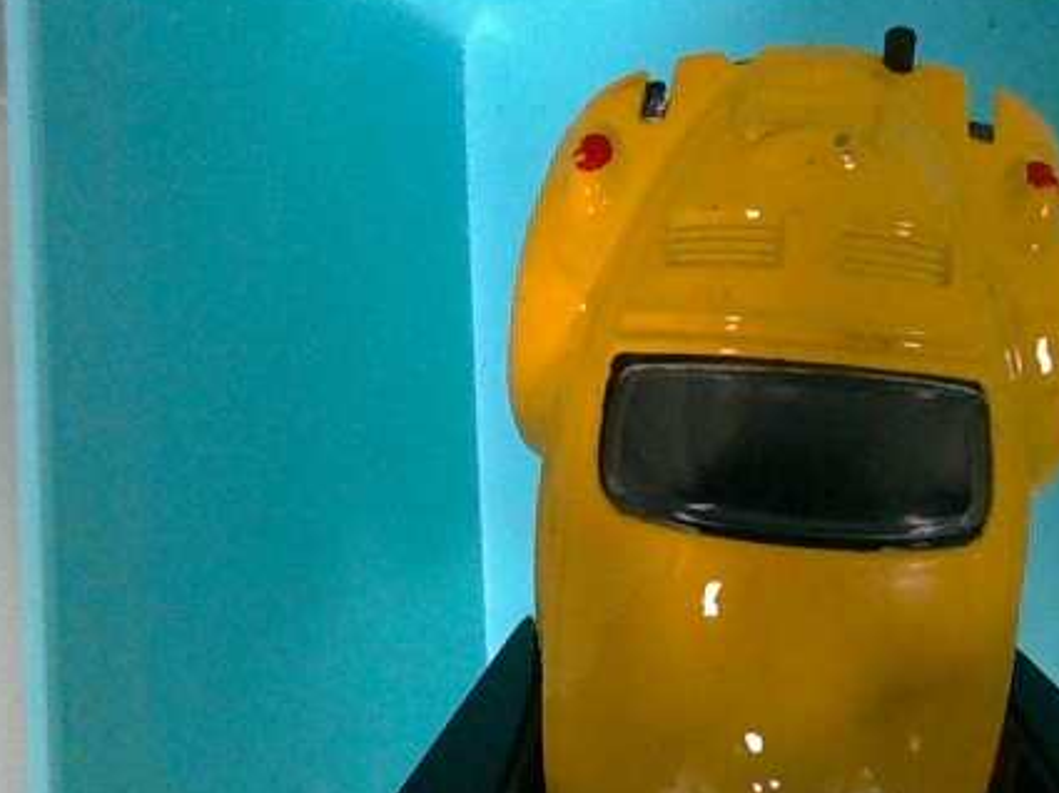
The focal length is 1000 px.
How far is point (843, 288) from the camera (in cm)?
6.8
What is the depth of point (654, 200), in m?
0.073
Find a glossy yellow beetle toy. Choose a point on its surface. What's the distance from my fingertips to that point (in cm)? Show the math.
Where the fingertips would meet: pixel (731, 628), depth ~ 10.2 cm
Glossy yellow beetle toy: pixel (783, 557), depth ~ 6.7 cm
Forward = object depth - fingertip depth = 6.7 - 10.2 = -3.5 cm
Right of the fingertips ~ 0.1 cm
Down from the fingertips ~ -1.2 cm
Total distance = sqrt(forward**2 + right**2 + down**2) = sqrt((-3.5)**2 + 0.1**2 + (-1.2)**2) = 3.7 cm
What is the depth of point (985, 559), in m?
0.069
